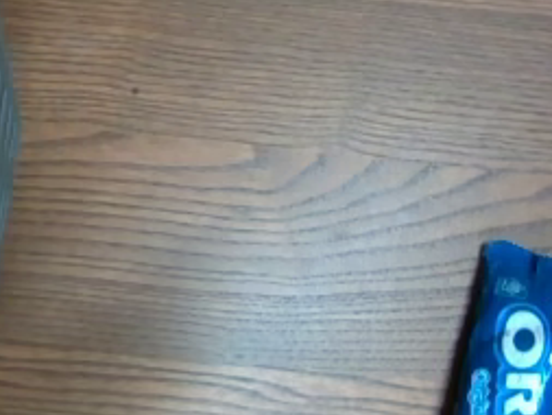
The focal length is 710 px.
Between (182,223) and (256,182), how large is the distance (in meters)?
0.047

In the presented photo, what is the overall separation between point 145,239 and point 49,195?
0.189 ft

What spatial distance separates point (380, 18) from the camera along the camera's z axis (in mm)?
424

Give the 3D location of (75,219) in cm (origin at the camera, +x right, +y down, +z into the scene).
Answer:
(-11.0, 0.6, 37.6)

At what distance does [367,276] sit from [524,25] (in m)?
0.170

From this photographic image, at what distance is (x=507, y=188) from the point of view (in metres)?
0.427

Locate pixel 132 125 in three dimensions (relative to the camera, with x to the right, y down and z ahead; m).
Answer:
(-0.080, -0.045, 0.389)

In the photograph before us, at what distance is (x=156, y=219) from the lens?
15.17 inches

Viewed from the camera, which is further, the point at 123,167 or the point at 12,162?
the point at 123,167

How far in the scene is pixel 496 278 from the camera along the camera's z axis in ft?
1.330

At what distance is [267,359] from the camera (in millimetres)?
389

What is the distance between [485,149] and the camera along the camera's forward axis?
1.401ft

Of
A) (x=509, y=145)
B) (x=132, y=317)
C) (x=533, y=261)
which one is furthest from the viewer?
(x=509, y=145)

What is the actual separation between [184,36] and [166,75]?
0.024 meters

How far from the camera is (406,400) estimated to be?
1.319ft

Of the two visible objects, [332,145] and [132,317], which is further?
[332,145]

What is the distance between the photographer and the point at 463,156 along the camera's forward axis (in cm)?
42.4

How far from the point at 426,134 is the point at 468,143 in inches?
0.95

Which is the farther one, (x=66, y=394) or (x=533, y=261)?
(x=533, y=261)

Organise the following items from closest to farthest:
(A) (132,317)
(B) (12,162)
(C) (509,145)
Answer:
(B) (12,162), (A) (132,317), (C) (509,145)

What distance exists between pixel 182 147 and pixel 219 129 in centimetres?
2.3

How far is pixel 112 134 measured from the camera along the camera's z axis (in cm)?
38.6

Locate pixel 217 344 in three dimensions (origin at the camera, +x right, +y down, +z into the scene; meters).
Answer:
(-0.033, 0.075, 0.384)
